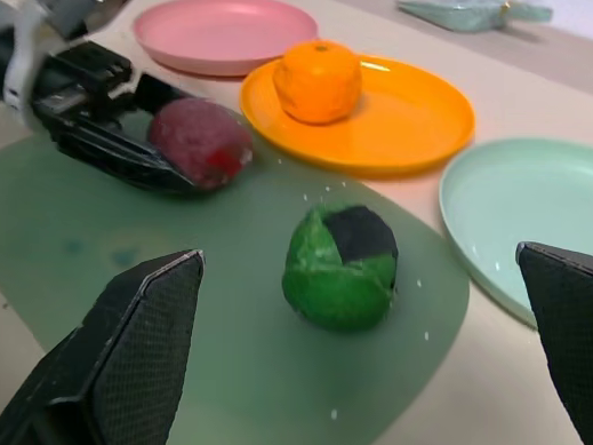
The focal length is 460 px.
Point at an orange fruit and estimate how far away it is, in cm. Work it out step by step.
Position in the image: (317, 78)
Endpoints: (274, 82), (360, 82)
Apparent size = 360 - 274 = 86 px
True size ~ 6.7 cm
Distance = focal length * true size / apparent size = 460 * 6.7 / 86 = 35.8 cm
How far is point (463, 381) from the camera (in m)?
0.211
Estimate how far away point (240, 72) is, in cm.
42.1
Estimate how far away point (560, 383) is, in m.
0.084
